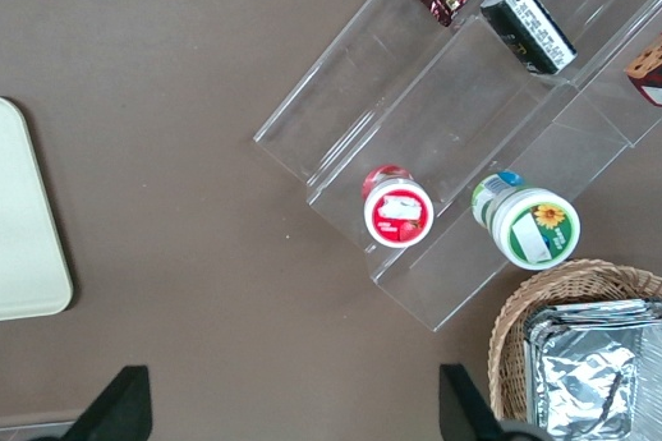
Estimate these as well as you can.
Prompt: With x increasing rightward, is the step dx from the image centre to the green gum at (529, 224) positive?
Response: yes

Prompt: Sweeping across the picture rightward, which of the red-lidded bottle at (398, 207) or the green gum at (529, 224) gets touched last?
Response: the green gum

